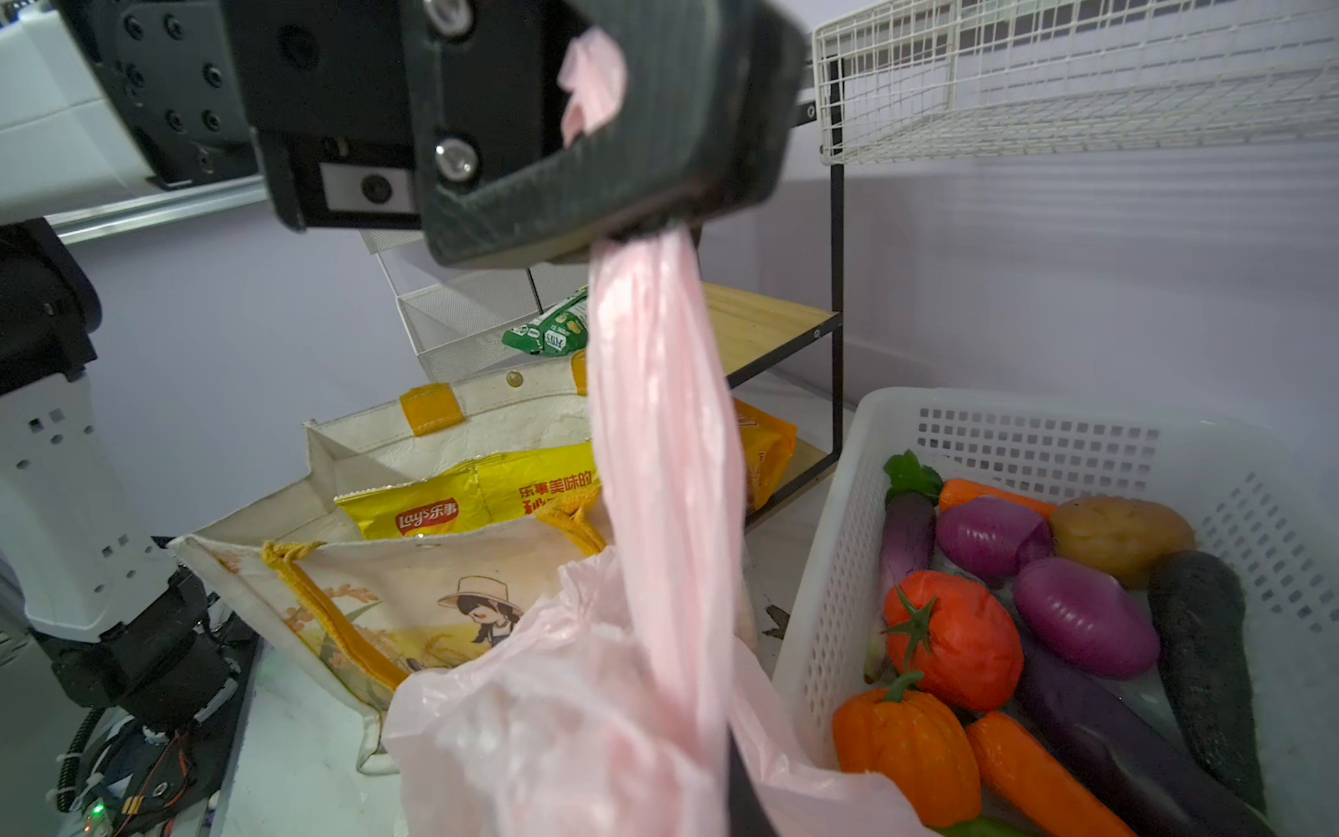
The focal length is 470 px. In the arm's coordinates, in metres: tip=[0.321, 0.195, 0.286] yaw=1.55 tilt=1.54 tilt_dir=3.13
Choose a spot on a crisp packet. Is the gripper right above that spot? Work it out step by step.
Crisp packet: at (471, 499)
Spot straight below the gripper: (655, 673)
Offset right in the picture ≈ -0.144 m
Offset up in the picture ≈ 0.195 m
Picture right, in the arm's axes = (cos(yaw), sin(yaw)) = (cos(1.55), sin(1.55)) = (0.021, 1.000)
Picture up, in the arm's axes = (-sin(yaw), cos(yaw)) = (-1.000, 0.021)
Move = offset right × picture right + offset up × picture up = -0.144 × (0.021, 1.000) + 0.195 × (-1.000, 0.021) = (-0.198, -0.140) m
Target = tip + move = (0.321, 0.195) + (-0.198, -0.140) = (0.123, 0.055) m
Distance to move = √((-0.198)² + (-0.140)²) = 0.242 m
Lined up (within 0.02 m)? 0.242 ≥ 0.02, so no
